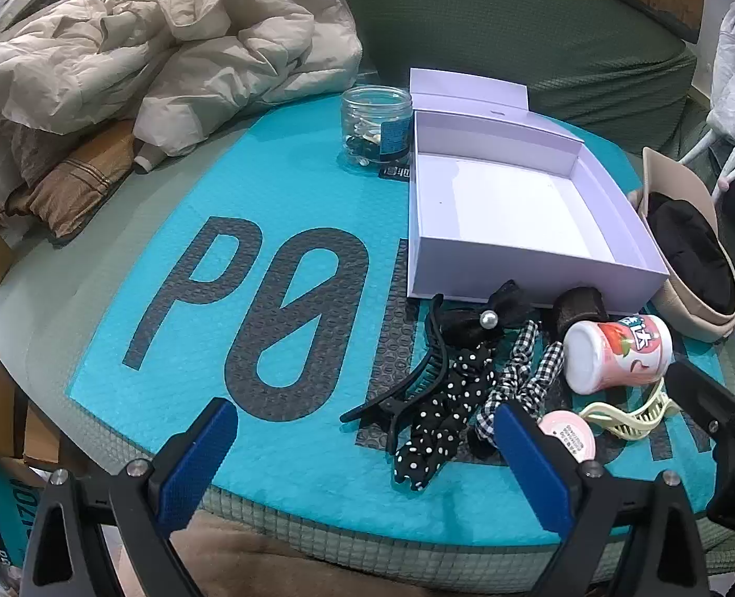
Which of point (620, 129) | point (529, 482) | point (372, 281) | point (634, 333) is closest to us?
point (529, 482)

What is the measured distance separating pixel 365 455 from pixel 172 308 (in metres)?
0.220

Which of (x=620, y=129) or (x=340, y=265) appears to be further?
(x=620, y=129)

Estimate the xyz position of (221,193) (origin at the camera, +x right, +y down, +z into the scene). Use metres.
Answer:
(-0.188, -0.137, 0.370)

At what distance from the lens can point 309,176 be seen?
0.376 meters

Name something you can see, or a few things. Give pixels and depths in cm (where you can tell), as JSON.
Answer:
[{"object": "clear jar", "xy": [376, 126]}, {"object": "polka-dot scrunchie", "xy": [443, 419], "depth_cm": 19.1}, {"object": "gingham scrunchie", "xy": [523, 383], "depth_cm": 19.7}, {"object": "empty lilac box", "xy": [511, 216], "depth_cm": 31.8}, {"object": "black pearl bow", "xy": [486, 315]}, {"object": "pink peach canister", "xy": [619, 352], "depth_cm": 17.1}]

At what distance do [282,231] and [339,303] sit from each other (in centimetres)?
11.3

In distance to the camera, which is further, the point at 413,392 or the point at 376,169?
the point at 376,169

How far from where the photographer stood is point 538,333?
0.224 metres

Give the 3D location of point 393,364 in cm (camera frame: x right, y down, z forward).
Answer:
(1.9, 4.7, 22.8)

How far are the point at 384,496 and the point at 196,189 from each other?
42.6cm

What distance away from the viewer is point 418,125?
365 mm

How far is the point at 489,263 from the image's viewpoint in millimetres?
219

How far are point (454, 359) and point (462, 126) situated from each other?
306mm

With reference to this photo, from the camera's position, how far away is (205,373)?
228 millimetres

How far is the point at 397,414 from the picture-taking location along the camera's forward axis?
7.58 inches

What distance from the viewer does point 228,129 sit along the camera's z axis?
50.5cm

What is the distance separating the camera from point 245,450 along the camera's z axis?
193 millimetres
